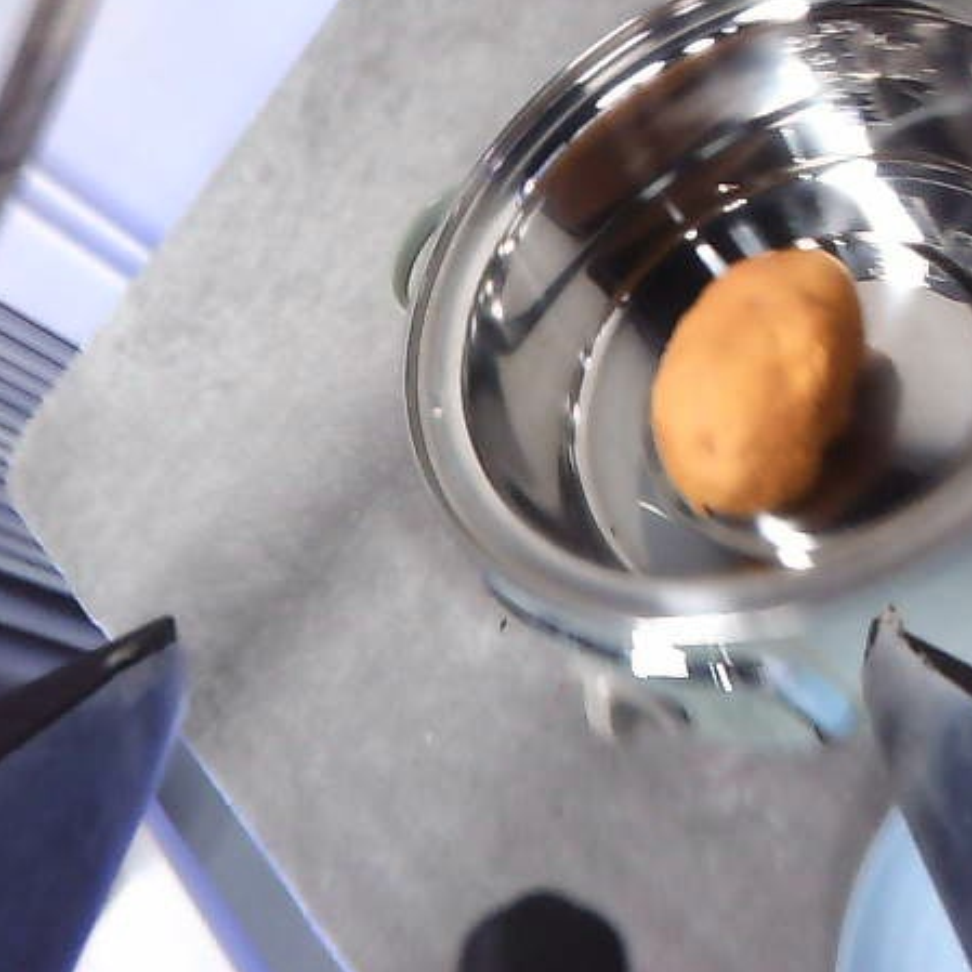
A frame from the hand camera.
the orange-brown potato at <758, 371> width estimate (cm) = 6.4
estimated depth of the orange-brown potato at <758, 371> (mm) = 305
